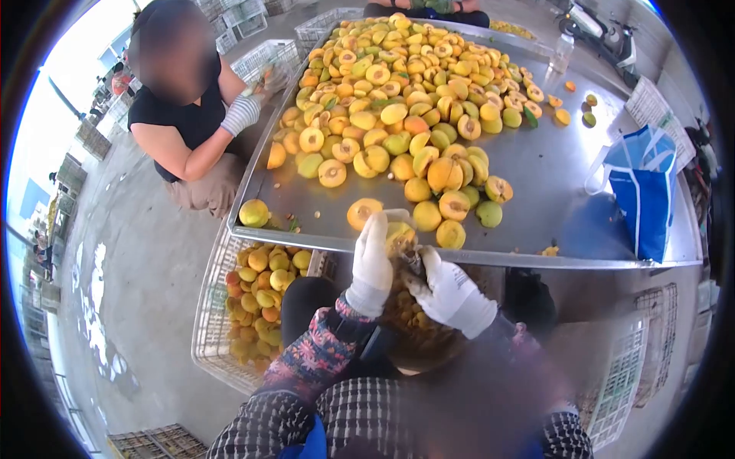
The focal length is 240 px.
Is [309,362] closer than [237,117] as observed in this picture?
Yes

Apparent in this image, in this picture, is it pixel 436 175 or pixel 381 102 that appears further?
pixel 381 102

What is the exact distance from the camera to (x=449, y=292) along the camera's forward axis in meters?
0.280

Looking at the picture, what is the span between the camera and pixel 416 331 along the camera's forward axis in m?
0.522

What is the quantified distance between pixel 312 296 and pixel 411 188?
0.917 ft

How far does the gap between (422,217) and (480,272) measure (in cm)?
34.0

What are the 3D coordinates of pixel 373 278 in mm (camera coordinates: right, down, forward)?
(8, 63, 282)

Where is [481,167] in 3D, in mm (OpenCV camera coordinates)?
(232, -118, 426)

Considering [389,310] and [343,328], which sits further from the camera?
[389,310]

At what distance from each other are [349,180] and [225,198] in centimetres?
40.3

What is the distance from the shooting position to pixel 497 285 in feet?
1.675

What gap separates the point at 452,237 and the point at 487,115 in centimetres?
35.4

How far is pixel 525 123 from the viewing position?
513 millimetres

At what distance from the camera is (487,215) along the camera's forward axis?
1.393 ft

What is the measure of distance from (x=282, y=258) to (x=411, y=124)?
1.727 feet

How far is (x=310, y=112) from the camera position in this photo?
0.510 meters

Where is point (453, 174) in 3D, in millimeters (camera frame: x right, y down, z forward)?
(161, -95, 411)

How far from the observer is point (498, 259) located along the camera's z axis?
1.175 ft

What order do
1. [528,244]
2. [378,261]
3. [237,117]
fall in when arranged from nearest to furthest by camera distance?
[378,261] < [528,244] < [237,117]

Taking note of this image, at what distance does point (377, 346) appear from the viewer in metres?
0.303

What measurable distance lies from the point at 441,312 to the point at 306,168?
386 millimetres

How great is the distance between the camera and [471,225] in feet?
1.456

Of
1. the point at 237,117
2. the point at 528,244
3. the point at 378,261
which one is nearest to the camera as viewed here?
the point at 378,261
